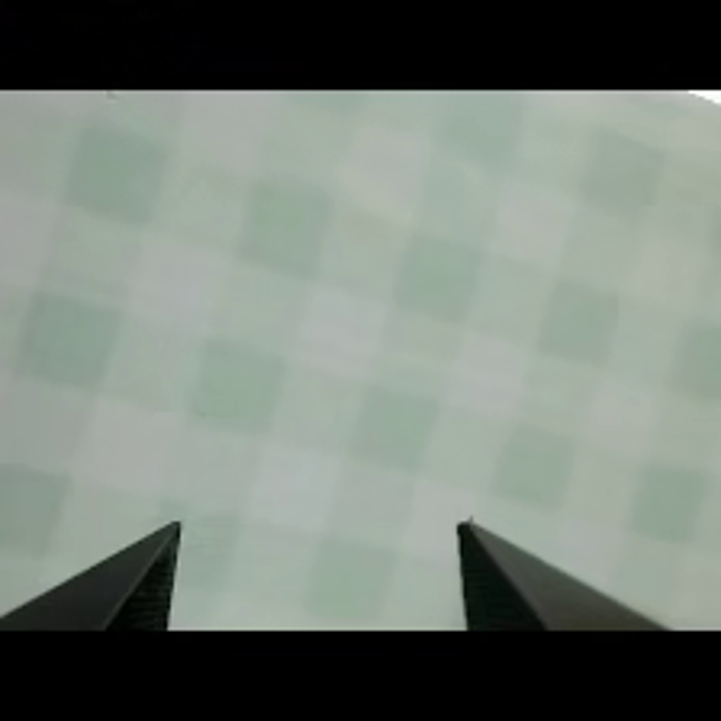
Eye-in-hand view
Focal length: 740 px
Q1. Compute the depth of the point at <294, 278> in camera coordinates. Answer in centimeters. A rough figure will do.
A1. I'd estimate 35 centimeters.

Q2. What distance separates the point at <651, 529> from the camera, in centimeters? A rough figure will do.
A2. 39 centimeters from the camera.

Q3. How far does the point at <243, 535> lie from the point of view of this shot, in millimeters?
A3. Roughly 352 millimeters.

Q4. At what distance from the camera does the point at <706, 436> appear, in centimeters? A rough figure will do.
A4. That's 40 centimeters.

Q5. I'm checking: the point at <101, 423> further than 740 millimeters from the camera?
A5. No.

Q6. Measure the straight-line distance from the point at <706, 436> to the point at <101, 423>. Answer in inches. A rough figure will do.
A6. Somewhere around 12 inches.

